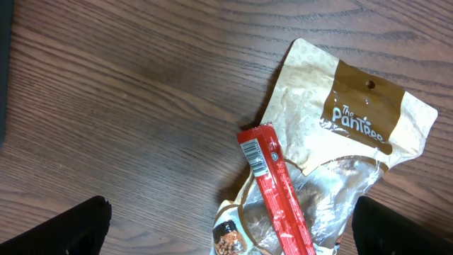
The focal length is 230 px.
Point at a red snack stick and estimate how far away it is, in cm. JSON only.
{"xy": [258, 140], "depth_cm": 20.1}
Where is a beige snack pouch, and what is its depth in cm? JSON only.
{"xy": [352, 124], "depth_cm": 19.3}
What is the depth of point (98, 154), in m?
0.23
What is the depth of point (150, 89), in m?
0.21
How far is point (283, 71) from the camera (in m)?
0.20
